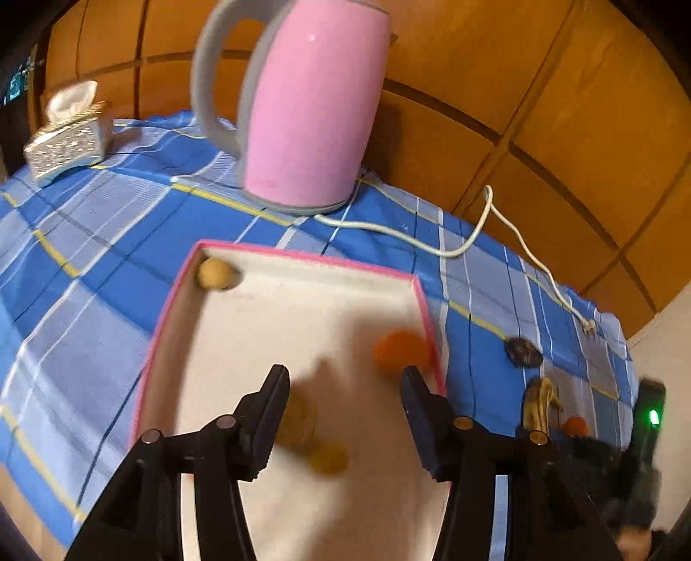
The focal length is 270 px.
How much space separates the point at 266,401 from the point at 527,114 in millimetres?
472

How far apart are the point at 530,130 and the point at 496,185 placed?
0.394ft

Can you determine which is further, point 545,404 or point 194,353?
point 545,404

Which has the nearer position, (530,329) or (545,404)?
(545,404)

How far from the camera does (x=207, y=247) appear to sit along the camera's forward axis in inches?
7.36

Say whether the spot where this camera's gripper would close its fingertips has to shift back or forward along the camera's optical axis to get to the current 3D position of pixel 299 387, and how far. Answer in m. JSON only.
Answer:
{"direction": "forward", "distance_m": 0.041}

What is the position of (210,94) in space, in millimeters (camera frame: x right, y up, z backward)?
(-119, 186, -162)

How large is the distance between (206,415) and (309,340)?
0.303 ft

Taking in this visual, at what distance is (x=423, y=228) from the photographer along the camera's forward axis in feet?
1.119

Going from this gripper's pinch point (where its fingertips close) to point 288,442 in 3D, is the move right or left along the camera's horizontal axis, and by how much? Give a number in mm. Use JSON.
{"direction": "left", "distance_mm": 29}

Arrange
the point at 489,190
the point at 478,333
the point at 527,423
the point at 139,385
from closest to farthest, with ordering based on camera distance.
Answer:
the point at 139,385 < the point at 527,423 < the point at 478,333 < the point at 489,190

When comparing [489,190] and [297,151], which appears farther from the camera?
[489,190]

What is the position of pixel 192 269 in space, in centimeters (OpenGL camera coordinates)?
(-11.3, 2.4, -17.6)

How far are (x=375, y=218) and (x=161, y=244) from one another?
24.4cm

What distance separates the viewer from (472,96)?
0.880 ft

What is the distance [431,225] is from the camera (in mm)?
353

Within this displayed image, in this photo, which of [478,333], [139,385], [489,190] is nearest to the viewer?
[139,385]

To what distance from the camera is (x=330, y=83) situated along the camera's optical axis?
0.170 m

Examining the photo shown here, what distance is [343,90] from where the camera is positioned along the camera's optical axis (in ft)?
0.583

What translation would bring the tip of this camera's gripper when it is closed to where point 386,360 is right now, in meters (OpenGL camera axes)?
(0.031, -0.007, -0.053)

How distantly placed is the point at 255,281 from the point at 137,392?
130 mm

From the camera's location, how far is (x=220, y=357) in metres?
0.166

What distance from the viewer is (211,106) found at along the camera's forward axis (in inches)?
6.81

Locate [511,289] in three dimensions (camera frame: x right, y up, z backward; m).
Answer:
(0.248, 0.017, -0.336)

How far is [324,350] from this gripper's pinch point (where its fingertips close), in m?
0.065

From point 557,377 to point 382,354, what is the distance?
28.7 cm

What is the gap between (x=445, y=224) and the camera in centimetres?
37.3
